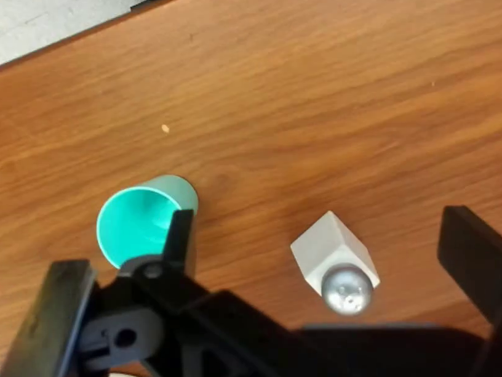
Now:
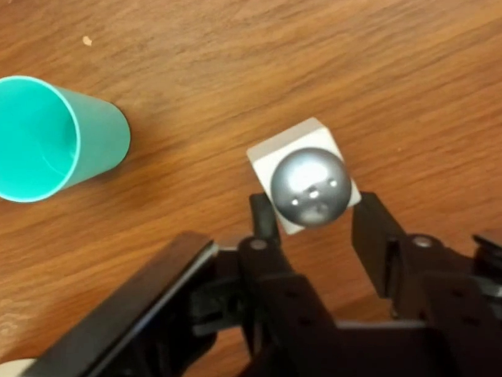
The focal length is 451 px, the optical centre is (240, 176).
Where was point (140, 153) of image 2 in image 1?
[206, 217]
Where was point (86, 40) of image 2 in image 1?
[164, 127]
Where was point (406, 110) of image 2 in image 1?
[413, 197]
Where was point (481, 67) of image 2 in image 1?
[469, 169]
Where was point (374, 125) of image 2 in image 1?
[389, 207]
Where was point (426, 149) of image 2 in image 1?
[425, 226]
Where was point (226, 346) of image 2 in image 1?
hidden
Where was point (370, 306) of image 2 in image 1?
hidden
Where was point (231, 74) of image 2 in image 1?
[281, 162]
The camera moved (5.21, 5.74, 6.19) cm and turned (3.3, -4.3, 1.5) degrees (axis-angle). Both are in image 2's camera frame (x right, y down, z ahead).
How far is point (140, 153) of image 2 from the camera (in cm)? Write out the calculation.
In image 1: (206, 217)
Lens distortion: small
Without the rotation = (206, 217) rotated by (-3.3, 4.3, -1.5) degrees = (241, 244)
Shift in x = 241 − 140 = 101 px
Pixels from centre = 241 − 240 = 1 px
Depth = (focal length × move right − pixels from centre × move ahead) ÷ shift = (451 × 5.21 − 1 × 6.19) ÷ 101 = (2349.71 − 6.19) ÷ 101 = 2343.52 ÷ 101 = 23.2 cm
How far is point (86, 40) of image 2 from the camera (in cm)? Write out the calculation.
In image 1: (164, 127)
Lens distortion: small
Without the rotation = (164, 127) rotated by (-3.3, 4.3, -1.5) degrees = (198, 155)
Shift in y = 155 − 40 = 115 px
Pixels from centre = 155 − 176 = -21 px
Depth = (focal length × move down − pixels from centre × move ahead) ÷ shift = (451 × 5.74 − (-21) × 6.19) ÷ 115 = (2588.74 − (-129.99)) ÷ 115 = 2718.73 ÷ 115 = 23.6 cm
